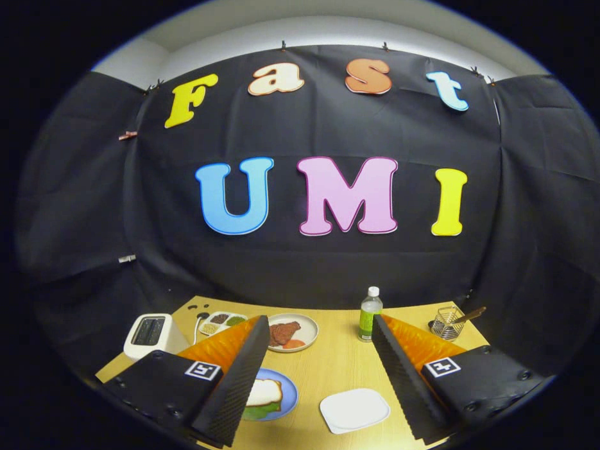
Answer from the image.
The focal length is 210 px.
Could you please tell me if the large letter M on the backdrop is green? No, it is pink.
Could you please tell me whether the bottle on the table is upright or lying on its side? The bottle is standing upright.
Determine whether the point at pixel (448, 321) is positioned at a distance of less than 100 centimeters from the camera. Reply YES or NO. YES
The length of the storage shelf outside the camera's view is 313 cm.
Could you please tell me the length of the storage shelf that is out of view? 313 cm
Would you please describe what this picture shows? A two-fingered gripper reaches over a wooden table holding plates of food-like items, a bottle and a wire basket, in front of a black backdrop with colourful letters spelling "Fast UMI".
